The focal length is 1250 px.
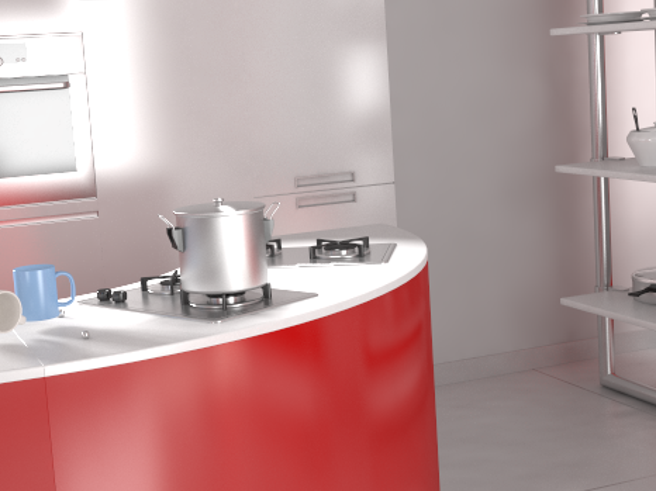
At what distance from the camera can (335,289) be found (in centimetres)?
268

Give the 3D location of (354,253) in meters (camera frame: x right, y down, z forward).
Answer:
(0.06, 0.02, 3.07)

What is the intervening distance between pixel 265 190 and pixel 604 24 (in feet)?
4.66

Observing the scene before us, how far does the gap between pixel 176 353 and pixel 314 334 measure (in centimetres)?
33

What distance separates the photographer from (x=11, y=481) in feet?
7.06

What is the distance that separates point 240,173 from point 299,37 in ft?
1.88

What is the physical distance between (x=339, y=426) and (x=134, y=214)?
2.25 m

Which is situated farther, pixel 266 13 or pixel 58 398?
pixel 266 13

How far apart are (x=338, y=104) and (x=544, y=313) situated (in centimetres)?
131

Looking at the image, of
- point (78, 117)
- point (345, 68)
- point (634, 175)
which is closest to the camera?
point (634, 175)

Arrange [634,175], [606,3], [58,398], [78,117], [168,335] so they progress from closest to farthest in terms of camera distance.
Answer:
[58,398] < [168,335] < [634,175] < [78,117] < [606,3]

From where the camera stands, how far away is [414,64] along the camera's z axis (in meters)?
5.00

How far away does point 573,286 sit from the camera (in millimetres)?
5409

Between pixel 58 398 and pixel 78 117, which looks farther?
pixel 78 117

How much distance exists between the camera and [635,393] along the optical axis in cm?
478

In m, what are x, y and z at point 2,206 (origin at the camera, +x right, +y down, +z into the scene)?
(-1.15, -0.14, 4.45)

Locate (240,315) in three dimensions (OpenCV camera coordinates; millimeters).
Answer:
(-171, 137, 2445)

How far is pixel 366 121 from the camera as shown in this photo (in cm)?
495

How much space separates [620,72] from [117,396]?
3.70 m

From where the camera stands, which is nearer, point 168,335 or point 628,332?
point 168,335

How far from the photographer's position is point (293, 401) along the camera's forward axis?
8.03 feet

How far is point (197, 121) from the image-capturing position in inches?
184

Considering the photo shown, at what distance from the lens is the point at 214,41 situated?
4673 mm
